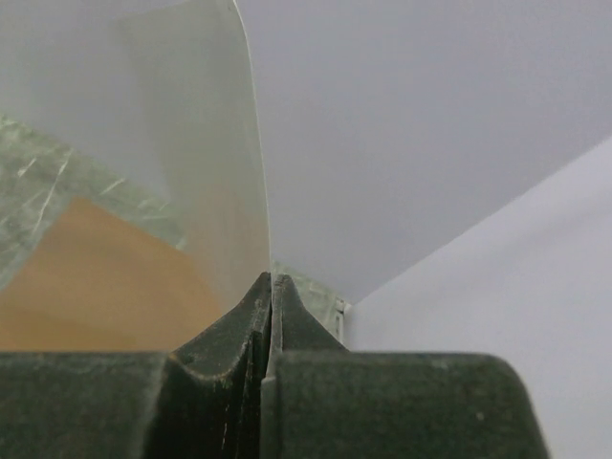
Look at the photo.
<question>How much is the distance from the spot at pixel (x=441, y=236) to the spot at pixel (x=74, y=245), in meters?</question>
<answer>0.606 meters</answer>
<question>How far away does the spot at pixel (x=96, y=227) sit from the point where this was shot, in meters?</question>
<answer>0.608 meters</answer>
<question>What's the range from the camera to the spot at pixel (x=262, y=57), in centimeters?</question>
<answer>55.5 centimeters</answer>
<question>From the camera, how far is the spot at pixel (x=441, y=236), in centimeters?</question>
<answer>76.6 centimeters</answer>
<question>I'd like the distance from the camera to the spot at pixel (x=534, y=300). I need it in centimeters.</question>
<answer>57.7 centimeters</answer>
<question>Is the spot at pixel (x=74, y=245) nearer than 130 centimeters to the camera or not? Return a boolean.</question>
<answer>true</answer>
